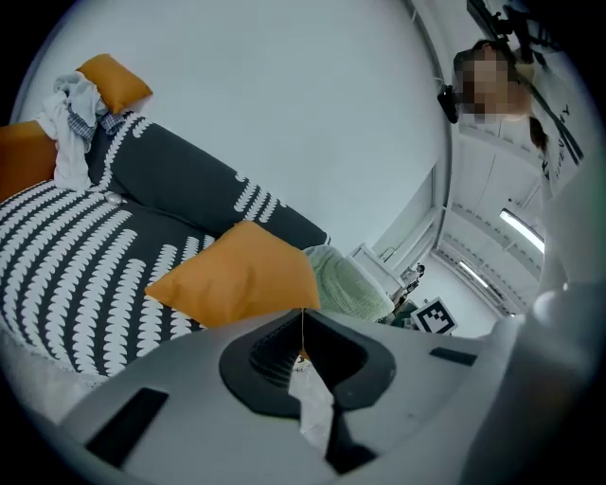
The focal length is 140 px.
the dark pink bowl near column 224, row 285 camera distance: Not visible
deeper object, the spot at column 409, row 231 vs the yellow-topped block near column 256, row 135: Not found
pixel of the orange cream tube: Orange cream tube not visible
